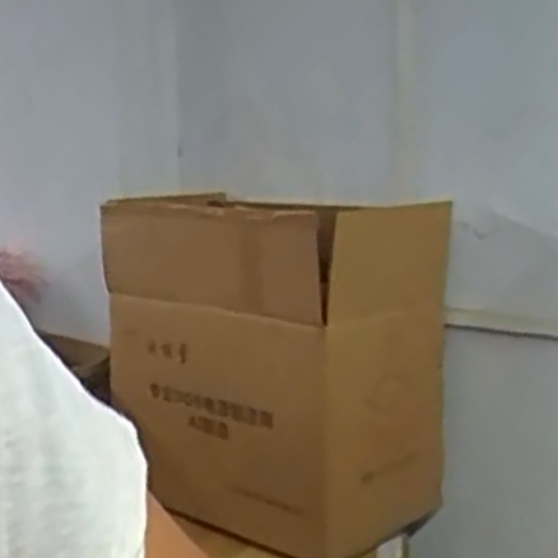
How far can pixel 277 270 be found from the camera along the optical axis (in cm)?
136.0

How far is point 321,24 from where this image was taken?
1622mm

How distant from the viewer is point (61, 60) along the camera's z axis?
1.848m

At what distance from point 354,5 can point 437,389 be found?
65.3cm

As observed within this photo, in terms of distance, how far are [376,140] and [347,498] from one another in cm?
59.8

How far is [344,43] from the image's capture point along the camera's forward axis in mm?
1611

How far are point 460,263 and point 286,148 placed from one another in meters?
0.368

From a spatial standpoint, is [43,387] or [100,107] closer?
[43,387]

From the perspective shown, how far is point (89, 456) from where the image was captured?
29.0 cm

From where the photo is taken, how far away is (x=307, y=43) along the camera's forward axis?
1663 millimetres

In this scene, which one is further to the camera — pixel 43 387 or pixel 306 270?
pixel 306 270

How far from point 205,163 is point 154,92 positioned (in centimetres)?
18.1

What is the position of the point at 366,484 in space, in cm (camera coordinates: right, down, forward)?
(12.3, 29.1, 137.4)

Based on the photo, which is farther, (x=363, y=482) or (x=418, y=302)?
(x=418, y=302)

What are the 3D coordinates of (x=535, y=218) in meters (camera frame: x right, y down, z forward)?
(0.416, -0.099, 1.560)

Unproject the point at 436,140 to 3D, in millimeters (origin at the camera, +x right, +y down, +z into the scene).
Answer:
(312, -275, 1887)

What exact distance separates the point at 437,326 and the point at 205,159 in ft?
1.905

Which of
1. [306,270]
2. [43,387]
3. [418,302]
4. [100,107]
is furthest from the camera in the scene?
[100,107]

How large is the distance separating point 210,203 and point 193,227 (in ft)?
0.147

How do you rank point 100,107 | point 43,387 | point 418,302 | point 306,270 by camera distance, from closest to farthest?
point 43,387, point 306,270, point 418,302, point 100,107

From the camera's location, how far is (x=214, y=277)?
138.4cm

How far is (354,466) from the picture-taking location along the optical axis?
138.0 centimetres

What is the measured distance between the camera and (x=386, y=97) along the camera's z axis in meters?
1.589
